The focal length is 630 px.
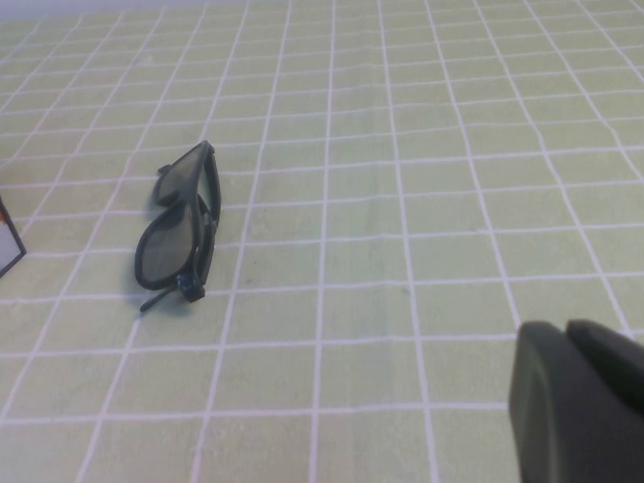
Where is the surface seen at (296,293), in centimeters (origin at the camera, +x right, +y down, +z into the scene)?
(-1.4, 2.8, 33.9)

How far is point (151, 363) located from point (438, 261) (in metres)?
0.161

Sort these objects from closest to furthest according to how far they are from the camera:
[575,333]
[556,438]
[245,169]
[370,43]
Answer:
[556,438] → [575,333] → [245,169] → [370,43]

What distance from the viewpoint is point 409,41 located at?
23.09 inches

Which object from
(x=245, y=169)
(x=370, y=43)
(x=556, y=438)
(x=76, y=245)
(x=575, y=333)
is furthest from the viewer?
(x=370, y=43)

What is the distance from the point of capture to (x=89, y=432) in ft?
0.923

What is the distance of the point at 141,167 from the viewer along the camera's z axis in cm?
45.6

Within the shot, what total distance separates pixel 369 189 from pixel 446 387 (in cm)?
16.3

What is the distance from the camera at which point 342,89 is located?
523 millimetres

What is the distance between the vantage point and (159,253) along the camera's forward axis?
14.18 inches

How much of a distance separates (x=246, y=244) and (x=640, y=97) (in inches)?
12.27

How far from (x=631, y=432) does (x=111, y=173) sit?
16.75 inches

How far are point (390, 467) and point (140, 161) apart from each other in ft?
0.994

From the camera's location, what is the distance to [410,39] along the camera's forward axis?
1.931ft

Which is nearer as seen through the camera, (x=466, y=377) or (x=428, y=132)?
(x=466, y=377)

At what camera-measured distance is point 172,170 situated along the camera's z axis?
420 mm

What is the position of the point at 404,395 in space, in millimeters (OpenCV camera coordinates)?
(37, 69, 280)

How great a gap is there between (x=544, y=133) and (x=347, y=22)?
278 mm

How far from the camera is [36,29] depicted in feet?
2.300

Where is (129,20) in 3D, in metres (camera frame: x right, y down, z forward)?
(-0.210, -0.242, 0.700)

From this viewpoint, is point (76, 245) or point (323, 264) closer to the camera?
point (323, 264)

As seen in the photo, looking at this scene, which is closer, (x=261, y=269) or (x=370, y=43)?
(x=261, y=269)

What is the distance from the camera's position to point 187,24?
677 millimetres
